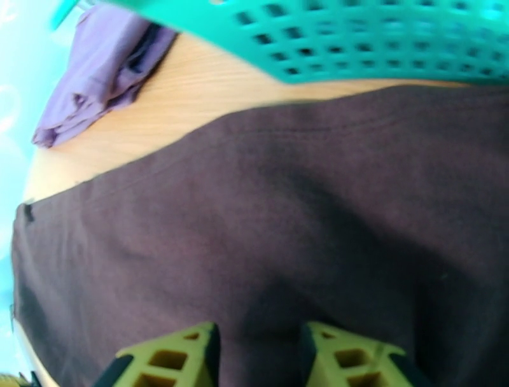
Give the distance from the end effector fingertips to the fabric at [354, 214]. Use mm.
55 mm
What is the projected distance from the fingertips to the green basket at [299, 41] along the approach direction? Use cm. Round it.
4 cm
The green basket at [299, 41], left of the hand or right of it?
right
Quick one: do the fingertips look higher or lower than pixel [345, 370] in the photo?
higher
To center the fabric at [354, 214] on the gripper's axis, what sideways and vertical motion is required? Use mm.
32 mm right and 36 mm up
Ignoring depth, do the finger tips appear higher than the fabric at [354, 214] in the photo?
no
